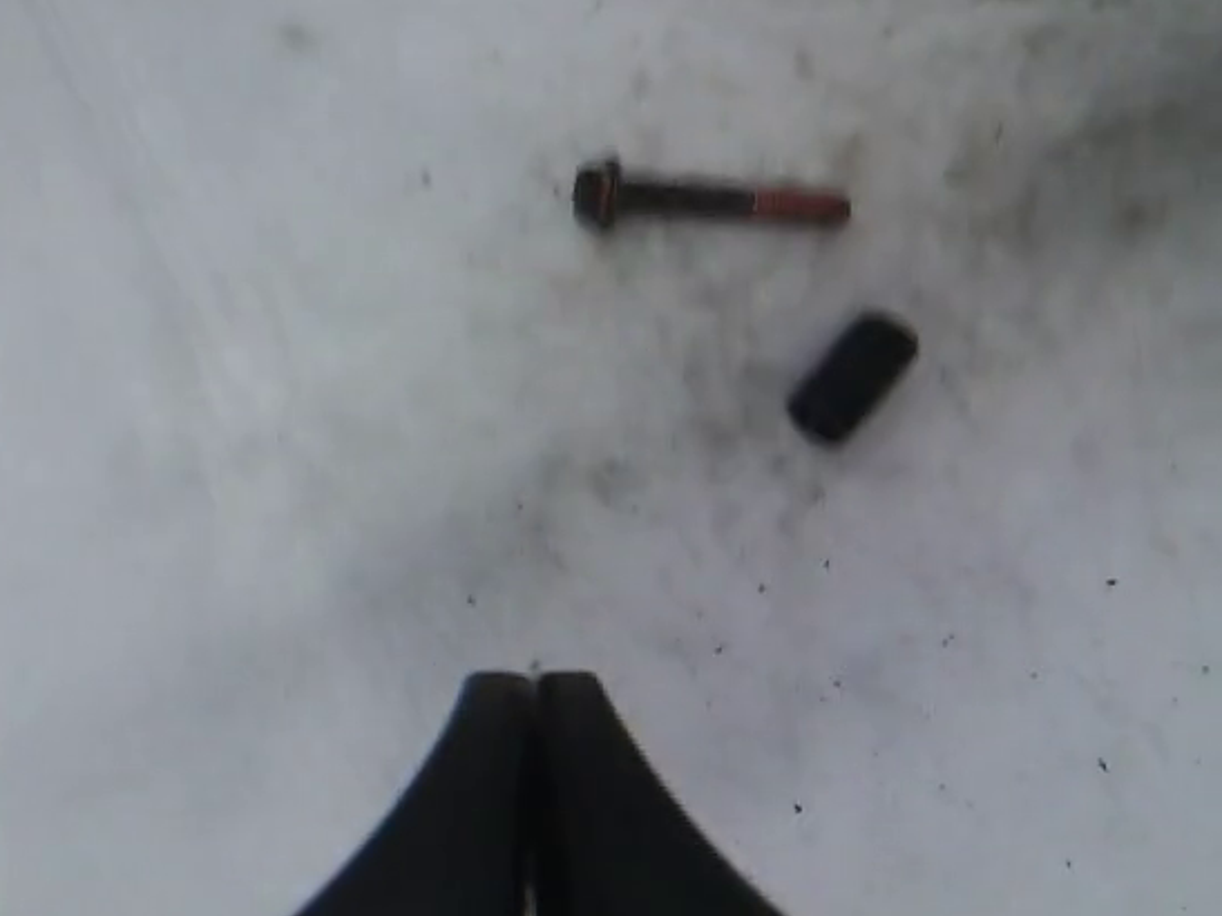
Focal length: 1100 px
Query: Before I go further, how long is the sleeve, in m?
Result: 0.037
Query: I'd like to know the width of the sleeve. I need it in m.
Result: 0.019
Query: what depth is the bolt at
I need it in m.
Result: 0.294
Query: What's the as-the-crow-flies distance from the bolt at (709, 199) to the sleeve at (854, 378), in m?
Result: 0.061
